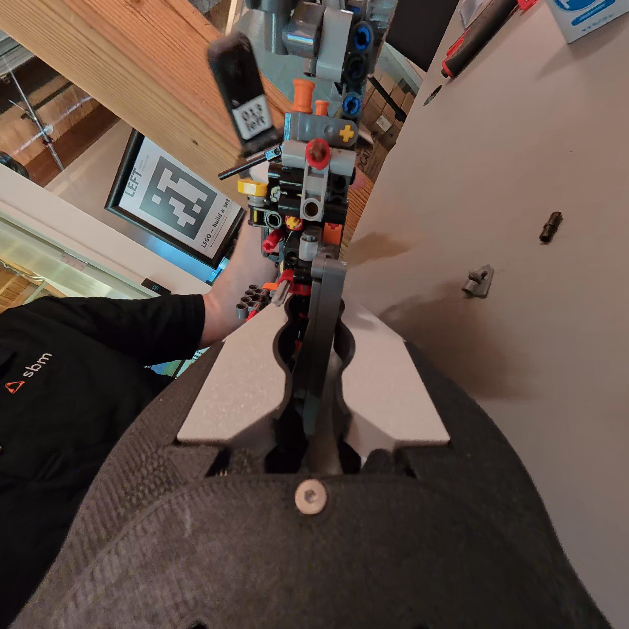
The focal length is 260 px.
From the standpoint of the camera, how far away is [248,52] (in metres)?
0.25

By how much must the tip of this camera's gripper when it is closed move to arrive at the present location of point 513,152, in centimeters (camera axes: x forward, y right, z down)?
(4.9, 15.2, -10.9)

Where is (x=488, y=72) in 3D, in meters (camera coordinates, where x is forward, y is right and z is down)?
(0.311, 0.205, -0.286)

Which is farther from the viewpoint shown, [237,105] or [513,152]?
[237,105]

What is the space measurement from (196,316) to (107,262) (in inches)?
54.14

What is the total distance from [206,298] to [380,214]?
348 mm

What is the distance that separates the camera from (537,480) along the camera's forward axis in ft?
0.32

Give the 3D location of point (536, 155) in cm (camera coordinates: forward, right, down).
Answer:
(18.2, 15.3, -11.0)

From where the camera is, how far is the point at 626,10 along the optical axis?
0.18m

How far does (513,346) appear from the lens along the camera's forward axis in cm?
13.0

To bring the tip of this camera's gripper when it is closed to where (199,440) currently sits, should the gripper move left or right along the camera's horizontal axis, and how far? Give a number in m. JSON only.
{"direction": "left", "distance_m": 0.028}

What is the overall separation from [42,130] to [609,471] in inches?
156.09

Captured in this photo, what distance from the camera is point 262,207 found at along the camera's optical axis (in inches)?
4.45

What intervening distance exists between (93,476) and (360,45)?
409 millimetres

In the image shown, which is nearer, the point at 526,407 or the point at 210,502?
the point at 210,502

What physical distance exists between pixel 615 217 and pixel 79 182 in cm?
405.0

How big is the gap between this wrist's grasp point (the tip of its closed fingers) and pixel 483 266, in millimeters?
111

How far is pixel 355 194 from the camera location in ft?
1.94

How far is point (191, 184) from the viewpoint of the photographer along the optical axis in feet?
2.29

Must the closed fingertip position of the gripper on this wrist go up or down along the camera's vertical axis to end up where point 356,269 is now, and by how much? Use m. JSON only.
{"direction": "up", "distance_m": 0.041}

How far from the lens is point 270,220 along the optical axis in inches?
4.87

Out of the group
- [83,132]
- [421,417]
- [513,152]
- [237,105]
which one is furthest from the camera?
[83,132]

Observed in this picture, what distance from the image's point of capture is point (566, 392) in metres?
0.10

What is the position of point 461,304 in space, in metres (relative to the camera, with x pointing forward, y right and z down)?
(0.168, 0.094, -0.007)

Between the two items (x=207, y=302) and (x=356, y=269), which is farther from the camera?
(x=207, y=302)

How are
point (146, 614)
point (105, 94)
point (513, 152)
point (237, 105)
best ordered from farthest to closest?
point (105, 94) > point (237, 105) > point (513, 152) > point (146, 614)

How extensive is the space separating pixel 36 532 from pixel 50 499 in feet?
0.08
